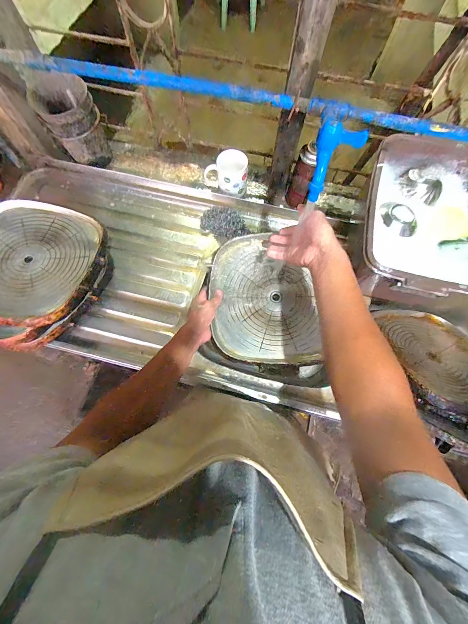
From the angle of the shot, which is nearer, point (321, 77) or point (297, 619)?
point (297, 619)

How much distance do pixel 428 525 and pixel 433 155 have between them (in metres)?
0.690

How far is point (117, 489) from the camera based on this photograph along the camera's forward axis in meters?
0.212

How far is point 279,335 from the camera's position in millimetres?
609

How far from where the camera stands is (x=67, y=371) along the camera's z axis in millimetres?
1352

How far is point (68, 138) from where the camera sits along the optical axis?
0.697 meters

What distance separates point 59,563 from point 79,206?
821mm

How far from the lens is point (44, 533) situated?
6.96 inches

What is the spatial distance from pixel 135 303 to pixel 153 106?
21.67 inches

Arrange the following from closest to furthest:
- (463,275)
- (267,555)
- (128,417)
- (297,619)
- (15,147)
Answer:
(297,619), (267,555), (128,417), (463,275), (15,147)

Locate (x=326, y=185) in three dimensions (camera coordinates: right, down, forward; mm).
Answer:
(269, -369, 785)

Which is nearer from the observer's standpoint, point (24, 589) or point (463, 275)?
point (24, 589)

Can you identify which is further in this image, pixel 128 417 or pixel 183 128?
pixel 183 128

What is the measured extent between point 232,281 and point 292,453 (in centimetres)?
41.3

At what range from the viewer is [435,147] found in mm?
582

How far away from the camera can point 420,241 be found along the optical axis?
0.567 m

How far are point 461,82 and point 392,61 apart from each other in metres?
0.144

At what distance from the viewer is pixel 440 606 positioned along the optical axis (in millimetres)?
167

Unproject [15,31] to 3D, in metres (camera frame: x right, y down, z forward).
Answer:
(-0.496, -0.635, 0.611)

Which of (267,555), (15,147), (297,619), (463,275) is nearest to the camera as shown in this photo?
(297,619)

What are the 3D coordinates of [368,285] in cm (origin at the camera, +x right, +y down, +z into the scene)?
(33.2, -6.7, 66.7)

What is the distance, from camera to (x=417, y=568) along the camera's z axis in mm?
192

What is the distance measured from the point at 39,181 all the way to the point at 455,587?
3.533 ft
